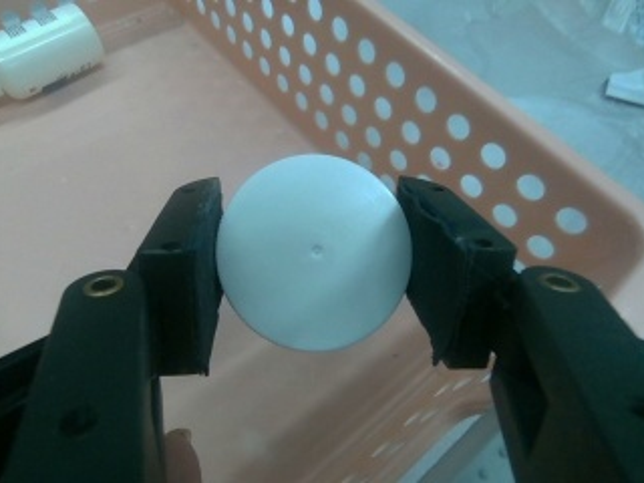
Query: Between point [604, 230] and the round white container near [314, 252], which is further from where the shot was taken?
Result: point [604, 230]
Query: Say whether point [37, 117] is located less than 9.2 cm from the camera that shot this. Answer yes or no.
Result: no
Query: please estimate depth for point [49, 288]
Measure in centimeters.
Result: 17.2
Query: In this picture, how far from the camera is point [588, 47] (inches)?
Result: 11.4
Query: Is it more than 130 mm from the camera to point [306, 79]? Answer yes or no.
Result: yes
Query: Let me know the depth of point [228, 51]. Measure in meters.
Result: 0.238
